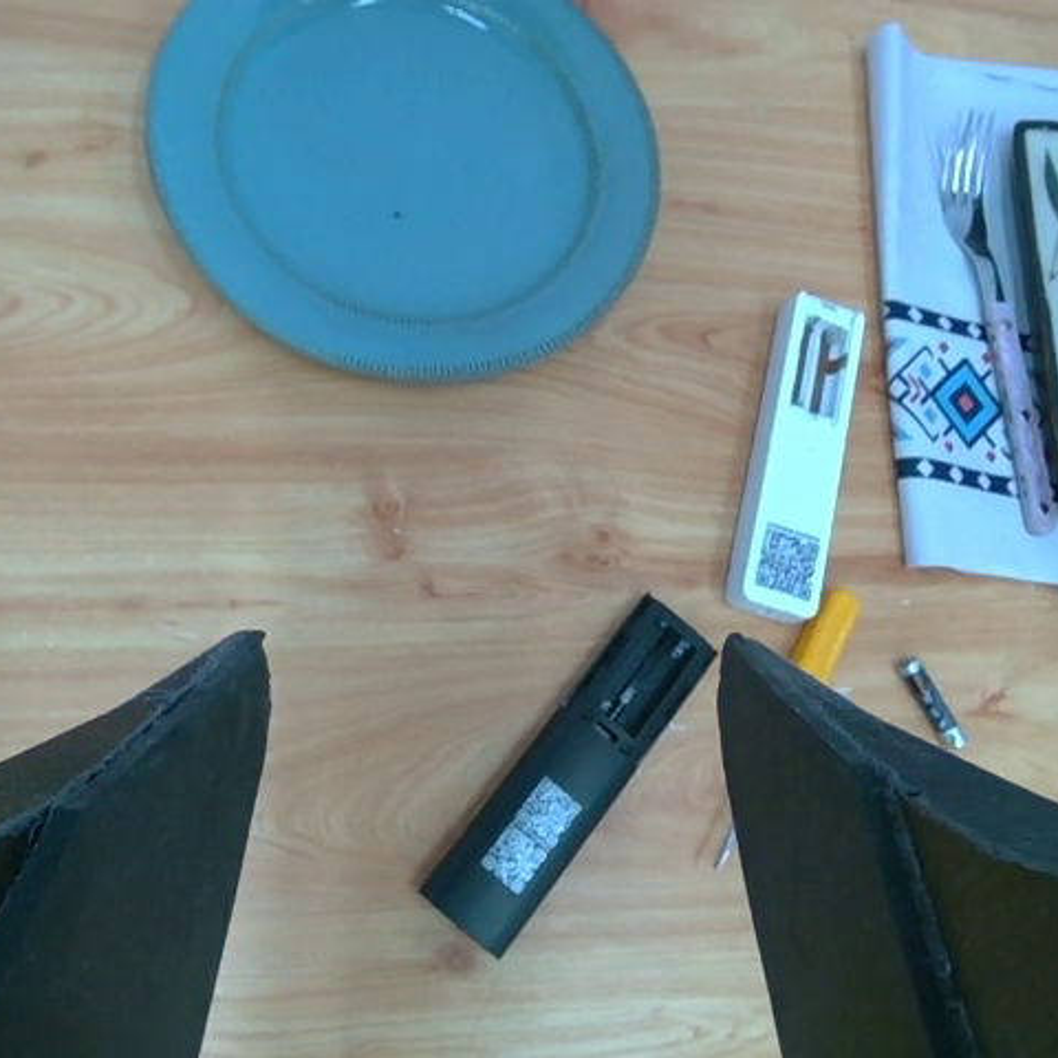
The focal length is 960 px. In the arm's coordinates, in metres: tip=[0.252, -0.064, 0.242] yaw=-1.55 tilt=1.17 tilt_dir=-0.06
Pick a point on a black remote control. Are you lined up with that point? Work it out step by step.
Black remote control: at (569, 776)
Where the gripper would land if lowered vertically: (381, 741)
Offset right in the picture ≈ 0.072 m
Offset up in the picture ≈ -0.012 m
Picture right, in the arm's axes = (cos(yaw), sin(yaw)) = (cos(-1.55), sin(-1.55)) = (0.021, -1.000)
Picture up, in the arm's axes = (-sin(yaw), cos(yaw)) = (1.000, 0.021)
Move = offset right × picture right + offset up × picture up = 0.072 × (0.021, -1.000) + (-0.012) × (1.000, 0.021) = (-0.010, -0.072) m
Goal = tip + move = (0.252, -0.064) + (-0.010, -0.072) = (0.242, -0.136) m
Distance to move = √((-0.010)² + (-0.072)²) = 0.073 m
Lined up (within 0.02 m)? 0.073 ≥ 0.02, so no
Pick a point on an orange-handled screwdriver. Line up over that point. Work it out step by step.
Orange-handled screwdriver: at (823, 629)
Where the gripper would land if lowered vertically: (381, 741)
Offset right in the picture ≈ 0.185 m
Offset up in the picture ≈ 0.050 m
Picture right, in the arm's axes = (cos(yaw), sin(yaw)) = (cos(-1.55), sin(-1.55)) = (0.021, -1.000)
Picture up, in the arm's axes = (-sin(yaw), cos(yaw)) = (1.000, 0.021)
Move = offset right × picture right + offset up × picture up = 0.185 × (0.021, -1.000) + 0.050 × (1.000, 0.021) = (0.054, -0.184) m
Goal = tip + move = (0.252, -0.064) + (0.054, -0.184) = (0.306, -0.248) m
Distance to move = √(0.054² + (-0.184)²) = 0.192 m
Lined up already (within 0.02 m)? 0.192 ≥ 0.02, so no
